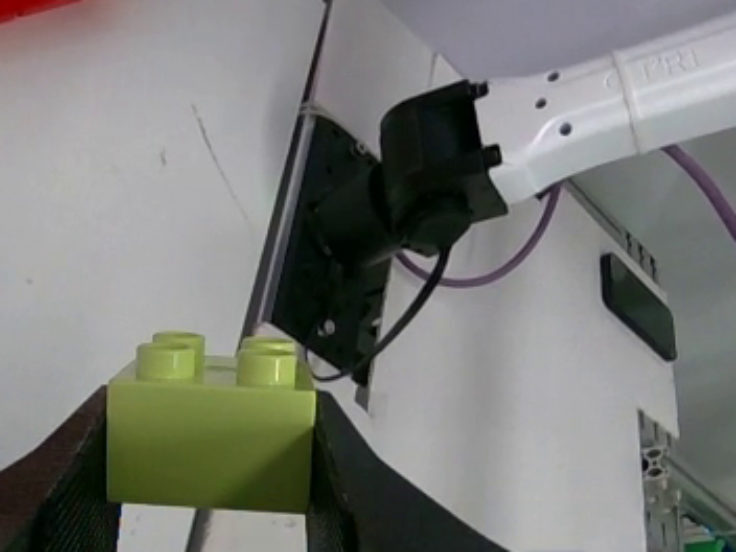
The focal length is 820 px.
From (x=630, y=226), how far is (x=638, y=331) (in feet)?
0.604

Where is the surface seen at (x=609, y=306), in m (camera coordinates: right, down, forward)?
(0.259, 0.034, 0.939)

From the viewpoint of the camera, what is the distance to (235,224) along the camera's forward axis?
0.540 meters

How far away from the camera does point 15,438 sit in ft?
1.220

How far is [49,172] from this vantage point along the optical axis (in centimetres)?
44.0

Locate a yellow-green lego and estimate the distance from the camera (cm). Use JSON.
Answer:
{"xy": [212, 419], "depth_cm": 12.4}

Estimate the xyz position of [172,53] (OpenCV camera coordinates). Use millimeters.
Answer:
(-134, -152, 551)

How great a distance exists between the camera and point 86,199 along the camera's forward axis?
1.487ft

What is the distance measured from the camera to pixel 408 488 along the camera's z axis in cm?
10.2

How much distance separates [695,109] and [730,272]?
2.535 ft

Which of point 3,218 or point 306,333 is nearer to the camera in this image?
point 3,218

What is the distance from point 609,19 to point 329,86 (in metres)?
0.281

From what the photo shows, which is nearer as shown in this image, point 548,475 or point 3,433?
point 3,433

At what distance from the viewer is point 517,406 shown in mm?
731

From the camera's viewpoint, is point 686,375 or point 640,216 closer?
point 640,216

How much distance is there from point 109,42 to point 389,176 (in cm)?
19.8

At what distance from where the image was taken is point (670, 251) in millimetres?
1141

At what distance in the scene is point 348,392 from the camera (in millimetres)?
571
